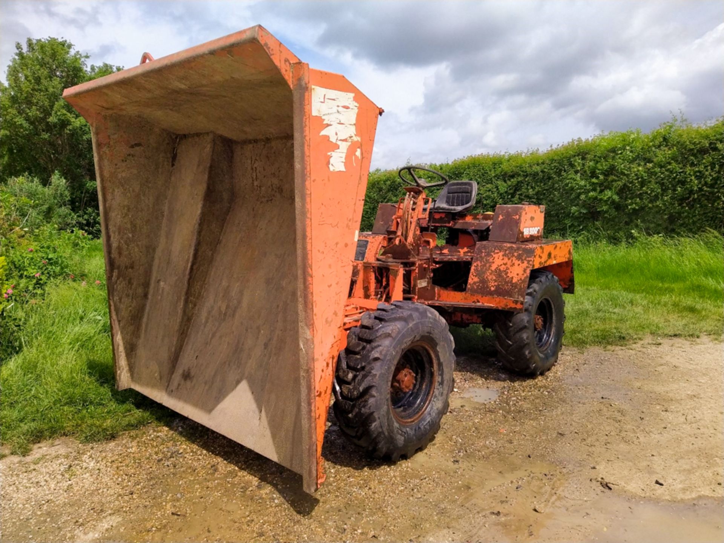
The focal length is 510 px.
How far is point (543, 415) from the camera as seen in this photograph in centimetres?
378

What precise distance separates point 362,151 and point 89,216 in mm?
11923

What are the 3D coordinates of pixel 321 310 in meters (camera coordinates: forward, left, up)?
(2.37, 0.19, -0.18)

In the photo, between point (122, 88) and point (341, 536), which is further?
point (122, 88)

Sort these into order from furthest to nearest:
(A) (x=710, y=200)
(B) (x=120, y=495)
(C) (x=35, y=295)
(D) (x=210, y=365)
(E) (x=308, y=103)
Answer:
(A) (x=710, y=200)
(C) (x=35, y=295)
(D) (x=210, y=365)
(B) (x=120, y=495)
(E) (x=308, y=103)

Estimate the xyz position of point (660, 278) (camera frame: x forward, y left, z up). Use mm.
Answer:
(8031, -4704, -104)

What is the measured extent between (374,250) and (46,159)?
46.7 feet

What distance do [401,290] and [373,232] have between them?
1.47 meters

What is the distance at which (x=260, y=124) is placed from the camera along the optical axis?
10.4ft

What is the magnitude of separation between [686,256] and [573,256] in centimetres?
168

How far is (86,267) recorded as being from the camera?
21.8ft

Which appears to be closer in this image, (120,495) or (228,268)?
(120,495)

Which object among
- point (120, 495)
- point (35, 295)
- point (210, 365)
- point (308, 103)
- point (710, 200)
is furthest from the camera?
point (710, 200)

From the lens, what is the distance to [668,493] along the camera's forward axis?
2.77 meters

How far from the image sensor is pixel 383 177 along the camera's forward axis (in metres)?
13.6

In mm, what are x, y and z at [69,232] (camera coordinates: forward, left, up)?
(9719, 5578, 752)

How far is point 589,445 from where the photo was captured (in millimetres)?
3305

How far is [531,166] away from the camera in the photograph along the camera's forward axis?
10.3 meters

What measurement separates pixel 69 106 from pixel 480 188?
1212 centimetres

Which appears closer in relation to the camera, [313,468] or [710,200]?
[313,468]

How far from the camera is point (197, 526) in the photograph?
240 cm

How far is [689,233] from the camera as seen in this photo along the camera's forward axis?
8.53 m

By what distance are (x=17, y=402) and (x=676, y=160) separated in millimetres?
9571
